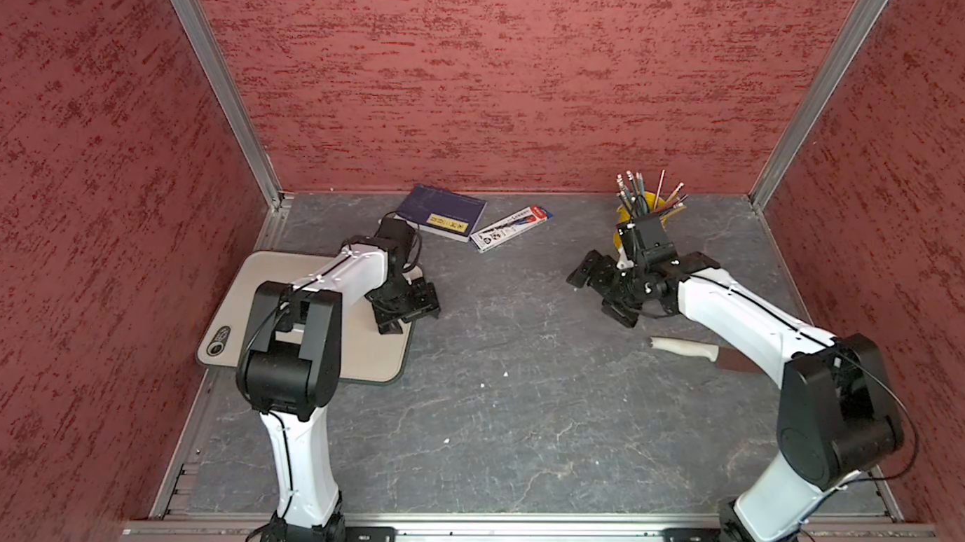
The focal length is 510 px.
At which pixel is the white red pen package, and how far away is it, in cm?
(523, 220), 116.2 cm
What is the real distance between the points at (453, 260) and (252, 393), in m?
0.604
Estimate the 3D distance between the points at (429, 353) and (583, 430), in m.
0.313
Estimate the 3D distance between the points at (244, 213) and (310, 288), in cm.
68.4
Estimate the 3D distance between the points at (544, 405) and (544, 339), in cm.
13.2
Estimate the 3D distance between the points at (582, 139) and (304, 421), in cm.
82.9
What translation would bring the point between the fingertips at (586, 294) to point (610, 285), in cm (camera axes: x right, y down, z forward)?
1.9, -2.6, -10.8
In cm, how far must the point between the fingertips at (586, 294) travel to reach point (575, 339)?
11.6
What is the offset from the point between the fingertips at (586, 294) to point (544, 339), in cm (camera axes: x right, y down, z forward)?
-7.0, 9.6, 6.9
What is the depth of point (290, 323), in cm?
58.4
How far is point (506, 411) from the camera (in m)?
0.903
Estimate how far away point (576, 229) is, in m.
1.172
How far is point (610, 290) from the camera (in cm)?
81.5
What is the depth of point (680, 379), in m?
0.937
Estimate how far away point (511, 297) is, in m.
1.052
